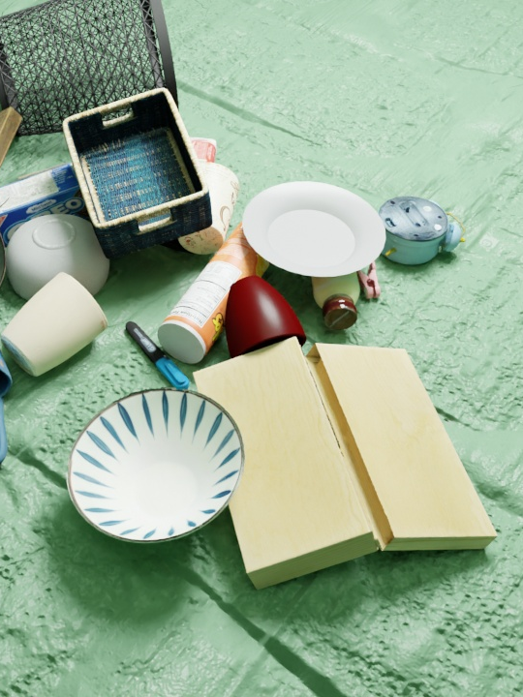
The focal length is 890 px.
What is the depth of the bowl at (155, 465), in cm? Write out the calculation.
Opposite edges: (68, 464), (243, 464)
True span ≈ 17.5 cm
Span in pixels = 243 - 68 = 175 px
Distance = focal length * true span / span in pixels = 890 * 17.5 / 175 = 89.0 cm
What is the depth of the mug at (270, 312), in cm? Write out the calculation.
Opposite edges: (227, 343), (303, 329)
True span ≈ 9.0 cm
Span in pixels = sqrt((303 - 227)^2 + (343 - 329)^2) = 77 px
Distance = focal length * true span / span in pixels = 890 * 9.0 / 77 = 104.0 cm
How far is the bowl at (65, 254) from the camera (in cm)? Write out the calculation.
Opposite edges: (6, 261), (109, 262)
True span ≈ 13.1 cm
Span in pixels = sqrt((109 - 6)^2 + (262 - 261)^2) = 103 px
Distance = focal length * true span / span in pixels = 890 * 13.1 / 103 = 113.2 cm
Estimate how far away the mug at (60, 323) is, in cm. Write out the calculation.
Opposite edges: (15, 360), (91, 294)
True span ≈ 11.7 cm
Span in pixels = sqrt((91 - 15)^2 + (360 - 294)^2) = 101 px
Distance = focal length * true span / span in pixels = 890 * 11.7 / 101 = 103.1 cm
